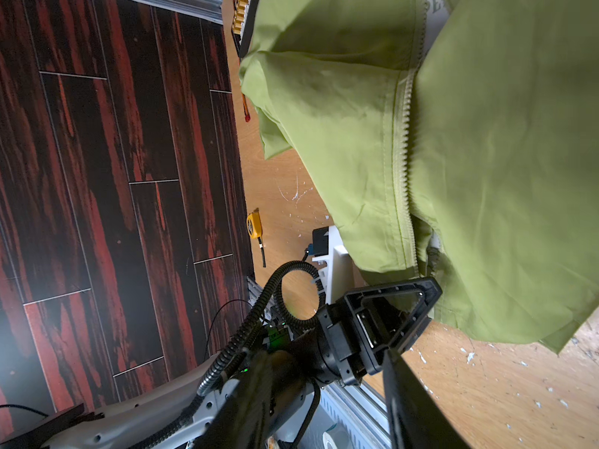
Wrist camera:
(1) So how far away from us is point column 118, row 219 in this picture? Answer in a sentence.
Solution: Measured from the camera, point column 118, row 219 is 0.675 meters away.
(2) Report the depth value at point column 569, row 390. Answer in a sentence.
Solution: Measured from the camera, point column 569, row 390 is 0.156 meters away.
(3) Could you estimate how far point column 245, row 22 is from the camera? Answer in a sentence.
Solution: Looking through the camera, point column 245, row 22 is about 0.500 meters away.
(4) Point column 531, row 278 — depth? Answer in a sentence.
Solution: Relative to the camera, point column 531, row 278 sits at a depth of 0.137 meters.
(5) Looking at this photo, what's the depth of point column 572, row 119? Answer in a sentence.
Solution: From where the picture was taken, point column 572, row 119 is about 0.111 meters away.
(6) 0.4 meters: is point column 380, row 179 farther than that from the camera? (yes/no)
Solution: No.
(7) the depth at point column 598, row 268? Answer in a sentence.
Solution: From the lens, point column 598, row 268 is about 0.118 meters away.
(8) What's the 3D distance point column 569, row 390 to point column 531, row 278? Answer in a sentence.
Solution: Measured point to point, point column 569, row 390 and point column 531, row 278 are 0.093 meters apart.
